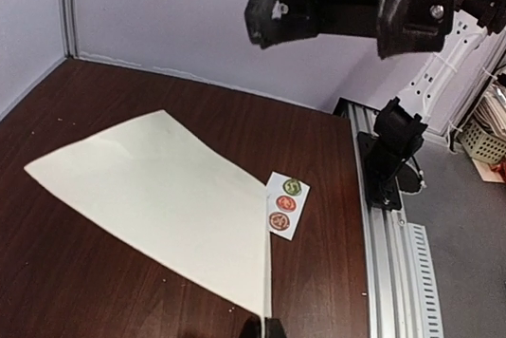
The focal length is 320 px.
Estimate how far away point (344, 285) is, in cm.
41.4
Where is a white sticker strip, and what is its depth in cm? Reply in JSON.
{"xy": [287, 192], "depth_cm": 51.0}
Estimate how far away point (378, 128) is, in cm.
51.3
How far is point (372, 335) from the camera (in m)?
0.365
